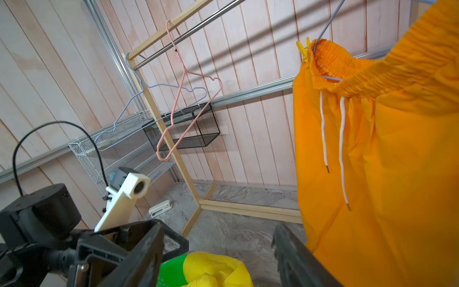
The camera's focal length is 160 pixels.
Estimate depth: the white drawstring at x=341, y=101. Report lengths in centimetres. 26.1 cm
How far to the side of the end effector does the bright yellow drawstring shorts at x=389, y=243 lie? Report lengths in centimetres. right by 24.9 cm
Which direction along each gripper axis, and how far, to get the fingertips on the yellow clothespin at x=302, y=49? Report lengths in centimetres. right by 18.7 cm / up by 10.1 cm / forward by 36.1 cm
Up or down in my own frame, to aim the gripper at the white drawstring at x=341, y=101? up
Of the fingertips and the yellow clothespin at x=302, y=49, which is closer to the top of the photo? the yellow clothespin at x=302, y=49
